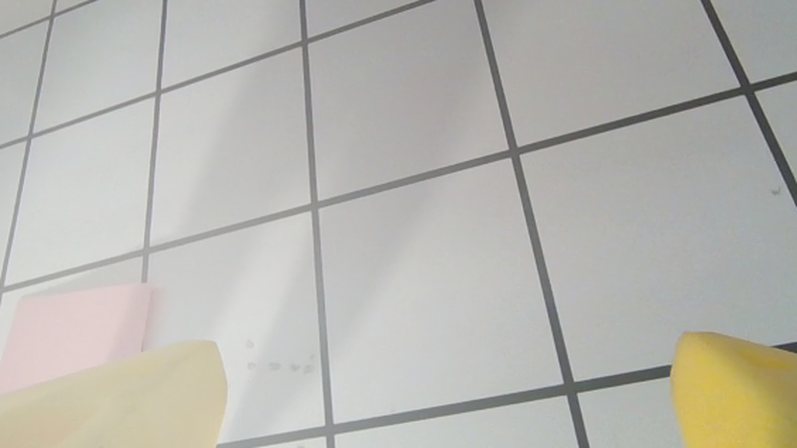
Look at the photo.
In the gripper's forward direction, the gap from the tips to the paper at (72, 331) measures 14.9 cm.
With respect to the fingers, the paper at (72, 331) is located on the left.
